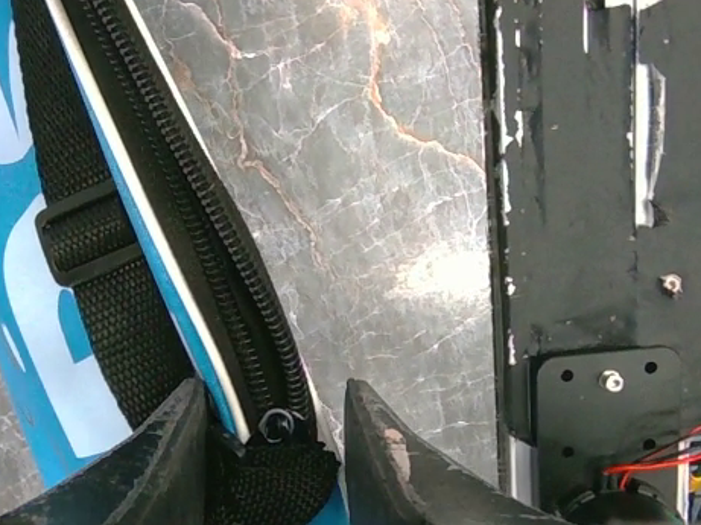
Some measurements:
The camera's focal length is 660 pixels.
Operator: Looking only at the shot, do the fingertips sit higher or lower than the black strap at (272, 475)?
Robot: higher
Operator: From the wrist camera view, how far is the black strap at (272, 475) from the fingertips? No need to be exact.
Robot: 2 centimetres
